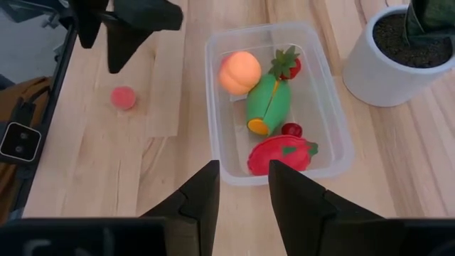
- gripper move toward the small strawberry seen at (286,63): right 59 millimeters, up 34 millimeters and forward 183 millimeters
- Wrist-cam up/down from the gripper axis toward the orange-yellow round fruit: up
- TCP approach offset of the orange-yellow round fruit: 163 millimeters
